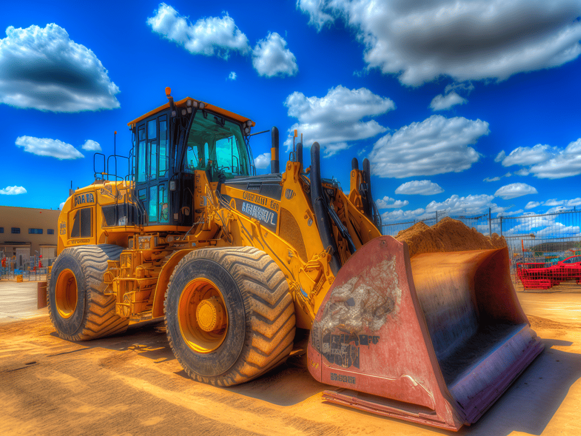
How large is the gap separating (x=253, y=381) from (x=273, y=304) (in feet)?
3.21

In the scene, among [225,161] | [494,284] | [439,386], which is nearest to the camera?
[439,386]

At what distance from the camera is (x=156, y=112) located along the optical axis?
6217mm

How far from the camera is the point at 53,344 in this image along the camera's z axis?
6186mm

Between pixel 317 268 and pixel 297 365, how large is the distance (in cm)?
141

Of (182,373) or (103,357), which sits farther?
(103,357)

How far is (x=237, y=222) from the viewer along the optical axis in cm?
505

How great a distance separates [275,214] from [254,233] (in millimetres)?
421

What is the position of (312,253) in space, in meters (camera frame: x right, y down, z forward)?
(0.24, 0.38, 4.08)

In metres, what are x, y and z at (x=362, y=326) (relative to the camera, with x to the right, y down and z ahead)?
(0.59, 0.89, 3.12)

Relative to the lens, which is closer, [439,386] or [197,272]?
[439,386]

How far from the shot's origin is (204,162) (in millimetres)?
6182

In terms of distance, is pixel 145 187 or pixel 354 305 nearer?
pixel 354 305

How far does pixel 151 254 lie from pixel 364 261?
3.85 metres

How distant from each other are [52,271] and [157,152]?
3.14m

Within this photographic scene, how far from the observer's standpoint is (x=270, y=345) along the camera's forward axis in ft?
12.0

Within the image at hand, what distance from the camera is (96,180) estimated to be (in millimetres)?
7874

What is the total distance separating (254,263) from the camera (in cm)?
399

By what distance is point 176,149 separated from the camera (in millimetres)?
5919

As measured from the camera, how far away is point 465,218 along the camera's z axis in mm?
5912

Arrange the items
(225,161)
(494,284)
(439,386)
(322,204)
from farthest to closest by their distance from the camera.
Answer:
(225,161) → (494,284) → (322,204) → (439,386)

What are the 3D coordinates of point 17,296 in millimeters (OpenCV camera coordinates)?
(-10365, 2985, 14009)

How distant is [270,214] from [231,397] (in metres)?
2.06
